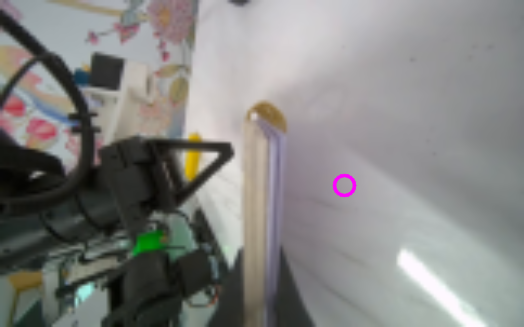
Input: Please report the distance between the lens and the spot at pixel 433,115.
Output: 9.7 centimetres
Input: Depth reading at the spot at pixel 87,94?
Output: 15.4 centimetres
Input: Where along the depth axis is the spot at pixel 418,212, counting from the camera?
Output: 10.5 centimetres
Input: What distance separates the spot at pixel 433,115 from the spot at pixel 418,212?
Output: 5.0 centimetres
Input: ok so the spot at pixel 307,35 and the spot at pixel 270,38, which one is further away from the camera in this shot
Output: the spot at pixel 270,38
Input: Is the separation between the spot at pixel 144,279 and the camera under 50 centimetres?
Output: yes
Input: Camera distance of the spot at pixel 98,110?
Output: 15.4 centimetres
